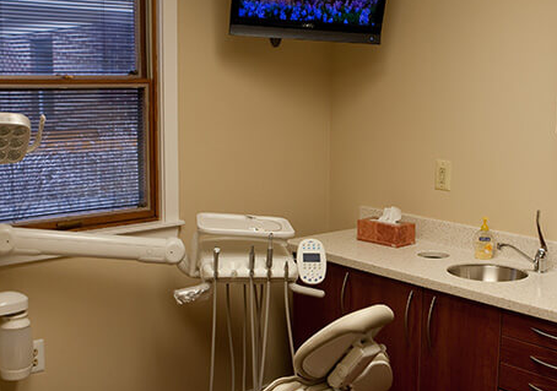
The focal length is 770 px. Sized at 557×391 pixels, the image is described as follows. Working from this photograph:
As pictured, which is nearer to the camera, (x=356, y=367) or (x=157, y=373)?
(x=356, y=367)

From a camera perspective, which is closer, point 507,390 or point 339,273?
point 507,390

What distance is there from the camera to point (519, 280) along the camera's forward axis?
9.05ft

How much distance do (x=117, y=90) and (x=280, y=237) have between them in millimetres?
934

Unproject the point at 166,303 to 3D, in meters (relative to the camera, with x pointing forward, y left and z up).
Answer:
(3.36, 0.48, -0.46)

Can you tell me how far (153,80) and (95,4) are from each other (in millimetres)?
383

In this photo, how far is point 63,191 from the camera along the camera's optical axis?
10.1 ft

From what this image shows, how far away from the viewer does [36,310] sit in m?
3.00

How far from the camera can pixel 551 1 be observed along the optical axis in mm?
2842

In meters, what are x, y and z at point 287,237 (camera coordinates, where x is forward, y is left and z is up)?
(2.87, -0.03, -0.15)

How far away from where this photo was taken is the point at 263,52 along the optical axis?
3.53 m

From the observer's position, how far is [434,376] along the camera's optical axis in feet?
9.20

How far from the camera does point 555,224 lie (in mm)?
2922

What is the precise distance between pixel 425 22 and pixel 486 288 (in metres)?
1.30

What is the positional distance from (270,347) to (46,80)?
5.30 ft

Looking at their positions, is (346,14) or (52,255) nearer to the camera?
(52,255)

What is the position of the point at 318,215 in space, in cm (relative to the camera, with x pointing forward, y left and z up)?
(389, -20, -10)

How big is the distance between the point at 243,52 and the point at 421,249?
118 cm

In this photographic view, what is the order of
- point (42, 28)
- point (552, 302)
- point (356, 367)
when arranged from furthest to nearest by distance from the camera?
1. point (42, 28)
2. point (552, 302)
3. point (356, 367)

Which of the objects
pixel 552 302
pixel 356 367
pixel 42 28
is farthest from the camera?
pixel 42 28

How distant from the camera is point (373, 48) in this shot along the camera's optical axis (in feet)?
11.8

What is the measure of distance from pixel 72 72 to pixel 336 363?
1763 mm

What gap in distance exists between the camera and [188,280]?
342 cm
